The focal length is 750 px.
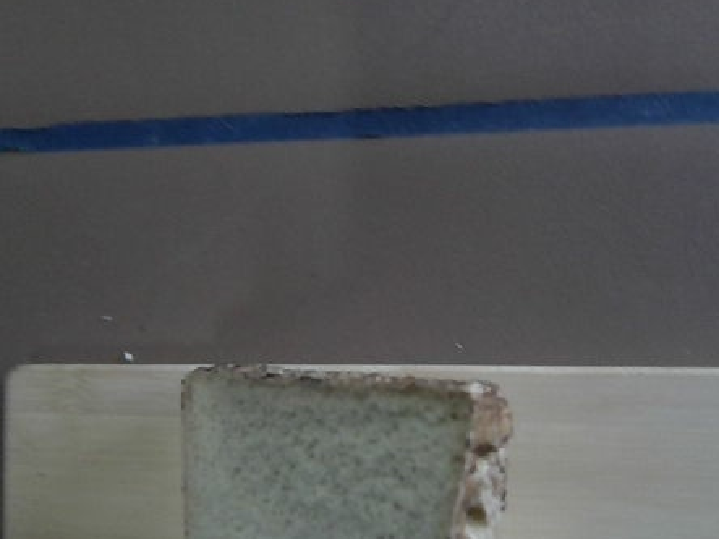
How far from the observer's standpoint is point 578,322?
0.241m

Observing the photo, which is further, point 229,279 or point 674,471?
point 229,279

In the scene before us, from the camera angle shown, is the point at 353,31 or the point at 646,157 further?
the point at 353,31

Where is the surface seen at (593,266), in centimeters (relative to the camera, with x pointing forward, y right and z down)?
(24.2, 7.7, -0.1)

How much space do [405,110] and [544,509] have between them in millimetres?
138

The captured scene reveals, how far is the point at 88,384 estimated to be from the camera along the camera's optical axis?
10.07 inches

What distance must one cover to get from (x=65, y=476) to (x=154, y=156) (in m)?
0.115

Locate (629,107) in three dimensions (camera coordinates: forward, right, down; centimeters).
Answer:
(24.4, 8.9, -5.3)

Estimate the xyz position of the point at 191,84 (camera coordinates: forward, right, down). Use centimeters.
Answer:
(27.6, -6.1, -6.7)

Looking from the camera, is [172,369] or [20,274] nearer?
[172,369]

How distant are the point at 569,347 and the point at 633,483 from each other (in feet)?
0.151

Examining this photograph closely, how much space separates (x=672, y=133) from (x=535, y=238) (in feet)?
0.183

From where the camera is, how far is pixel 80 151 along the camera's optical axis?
28.1 cm

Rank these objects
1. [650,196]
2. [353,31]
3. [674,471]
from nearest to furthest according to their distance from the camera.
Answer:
1. [674,471]
2. [650,196]
3. [353,31]

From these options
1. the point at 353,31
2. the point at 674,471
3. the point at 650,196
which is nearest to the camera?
the point at 674,471

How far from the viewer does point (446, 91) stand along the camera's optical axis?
0.257m

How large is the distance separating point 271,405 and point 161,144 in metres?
0.133

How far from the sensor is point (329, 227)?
260 mm

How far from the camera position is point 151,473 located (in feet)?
0.818

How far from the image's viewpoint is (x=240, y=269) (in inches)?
10.45

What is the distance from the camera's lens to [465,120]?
0.254 m

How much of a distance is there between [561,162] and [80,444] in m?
0.187

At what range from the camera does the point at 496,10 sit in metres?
0.256
